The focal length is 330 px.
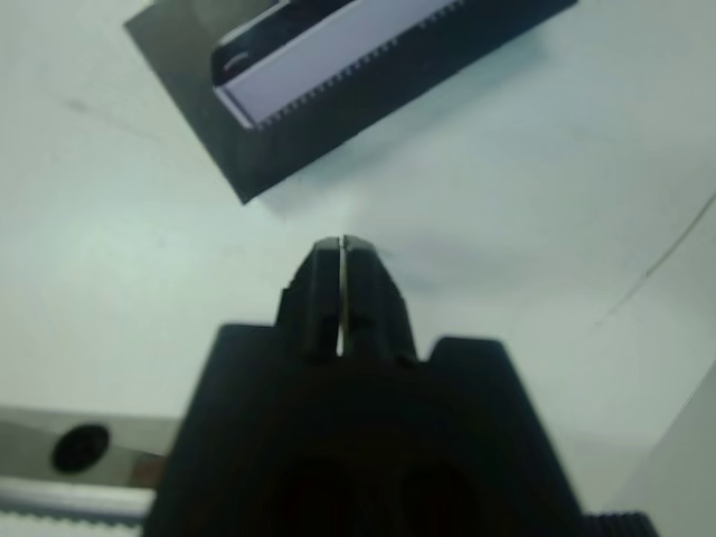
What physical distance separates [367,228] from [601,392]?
0.507ft

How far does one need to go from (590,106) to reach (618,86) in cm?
1.3

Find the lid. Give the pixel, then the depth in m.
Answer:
(369, 66), 0.093 m

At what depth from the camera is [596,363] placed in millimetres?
164

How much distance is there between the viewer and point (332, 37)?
89 mm

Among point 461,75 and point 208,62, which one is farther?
point 461,75

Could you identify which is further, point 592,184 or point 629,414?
point 629,414

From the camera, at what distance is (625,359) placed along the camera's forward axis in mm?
164

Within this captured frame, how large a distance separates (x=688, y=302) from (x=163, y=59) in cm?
24.0

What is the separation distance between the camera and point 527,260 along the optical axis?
141 mm

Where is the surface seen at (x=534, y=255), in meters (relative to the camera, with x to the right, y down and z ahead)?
(0.084, -0.006, 0.141)

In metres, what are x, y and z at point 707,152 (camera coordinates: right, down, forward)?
(0.155, -0.049, 0.131)

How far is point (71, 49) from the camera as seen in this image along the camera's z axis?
0.336 ft

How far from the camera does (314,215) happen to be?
0.416 feet

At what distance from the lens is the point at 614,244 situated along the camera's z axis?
14.2cm

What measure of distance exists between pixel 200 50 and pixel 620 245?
17.5cm

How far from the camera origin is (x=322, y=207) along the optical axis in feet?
0.41

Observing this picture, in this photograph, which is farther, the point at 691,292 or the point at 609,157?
the point at 691,292
